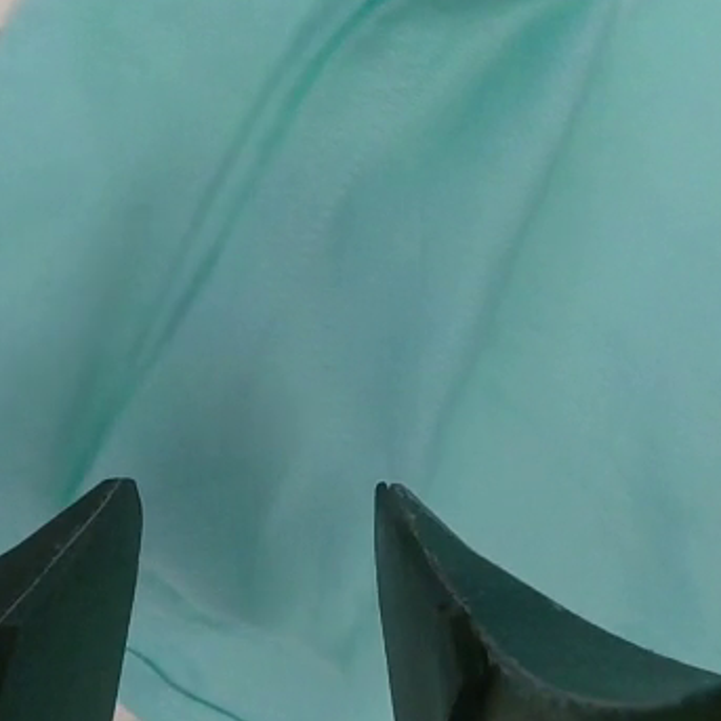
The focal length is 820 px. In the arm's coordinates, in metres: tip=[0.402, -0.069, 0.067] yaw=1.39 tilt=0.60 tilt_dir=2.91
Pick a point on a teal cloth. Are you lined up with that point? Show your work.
Teal cloth: at (503, 181)
Where the gripper would land, going straight down: (255, 407)
Error right in the image ≈ 0.059 m
Error up in the image ≈ 0.055 m
Image right, in the arm's axes = (cos(yaw), sin(yaw)) = (cos(1.39), sin(1.39)) = (0.180, 0.984)
Image up, in the arm's axes = (-sin(yaw), cos(yaw)) = (-0.984, 0.180)
Move = error right · image right + error up · image up = 0.059 · (0.180, 0.984) + 0.055 · (-0.984, 0.180) = (-0.044, 0.068) m
Target = tip + move = (0.402, -0.069) + (-0.044, 0.068) = (0.358, -0.001) m
Distance to move = √((-0.044)² + 0.068²) = 0.081 m
Lined up (within 0.02 m)? 0.081 ≥ 0.02, so no
